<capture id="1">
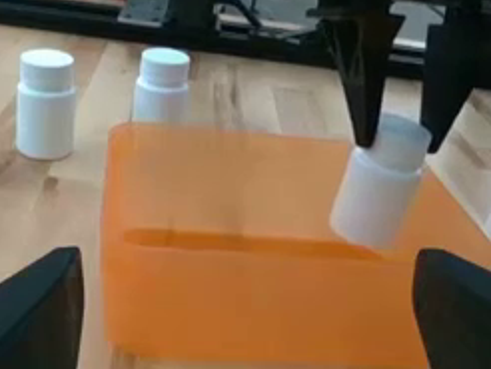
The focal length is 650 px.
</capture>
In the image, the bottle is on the left.
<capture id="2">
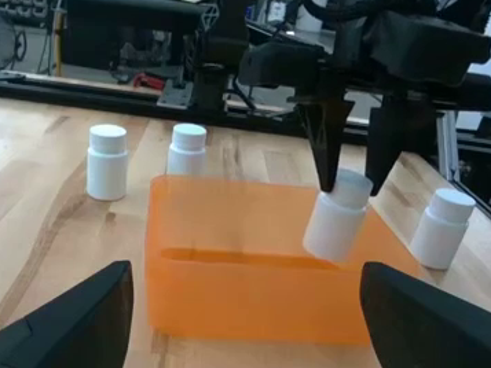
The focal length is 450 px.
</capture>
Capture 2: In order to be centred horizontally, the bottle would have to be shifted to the right.
